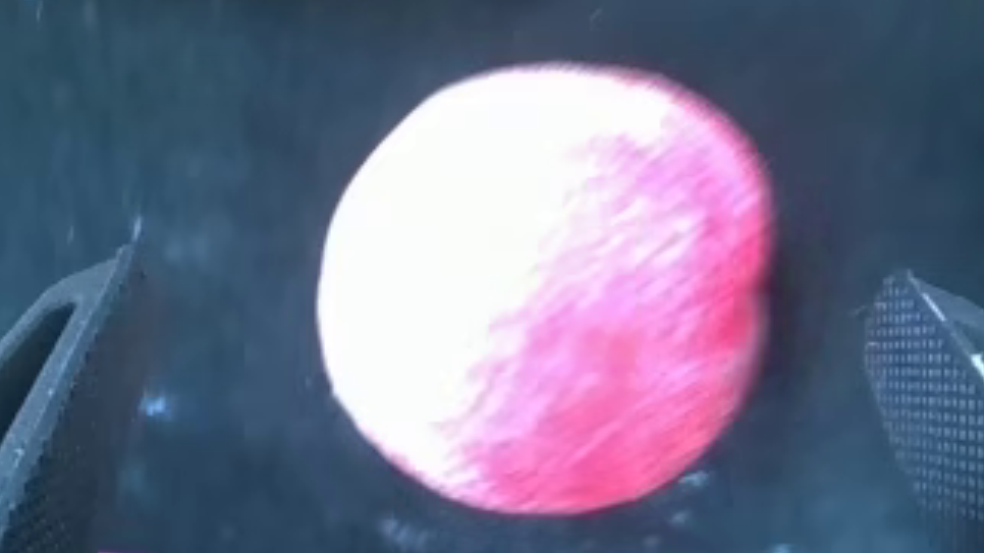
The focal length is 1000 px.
What's the depth to the red-pink peach?
Answer:
Approximately 12.1 cm.
Would the red-pink peach go between two walls 4 cm apart? True or false?
Answer:
False.
